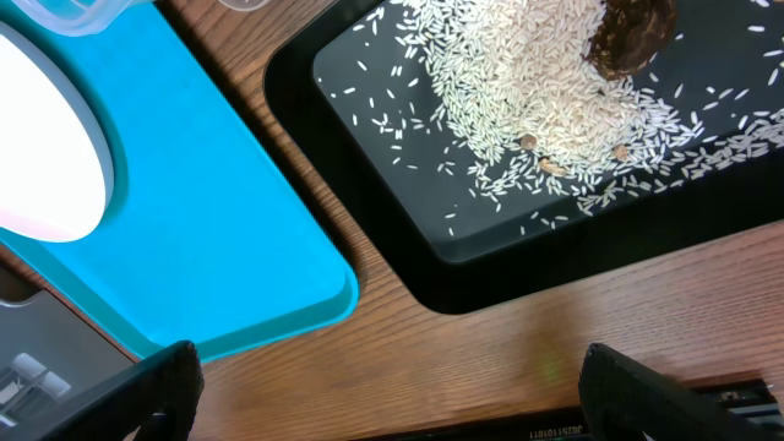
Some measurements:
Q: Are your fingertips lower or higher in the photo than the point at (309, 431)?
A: higher
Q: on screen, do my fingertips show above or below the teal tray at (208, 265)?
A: below
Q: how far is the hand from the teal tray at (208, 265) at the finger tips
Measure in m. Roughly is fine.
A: 0.29
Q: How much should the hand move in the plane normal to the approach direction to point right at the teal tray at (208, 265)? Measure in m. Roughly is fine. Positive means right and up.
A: (-0.16, -0.11)
